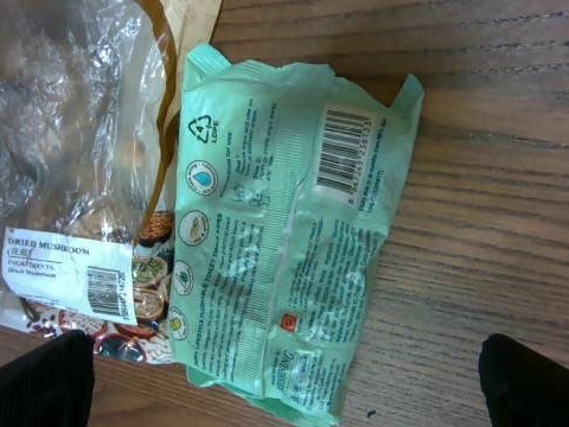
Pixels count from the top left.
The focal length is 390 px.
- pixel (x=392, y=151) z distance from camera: 11 centimetres
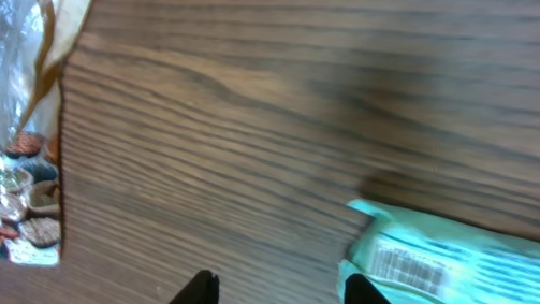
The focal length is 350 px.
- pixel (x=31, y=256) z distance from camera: 19 centimetres
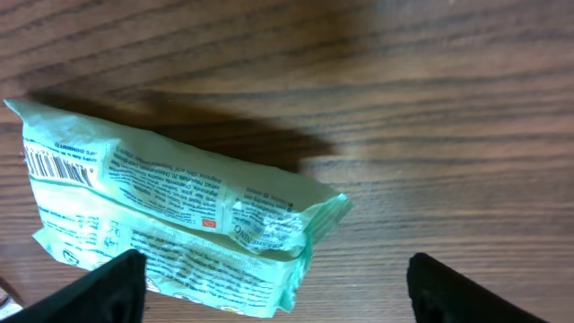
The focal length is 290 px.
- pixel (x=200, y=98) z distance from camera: 11 centimetres
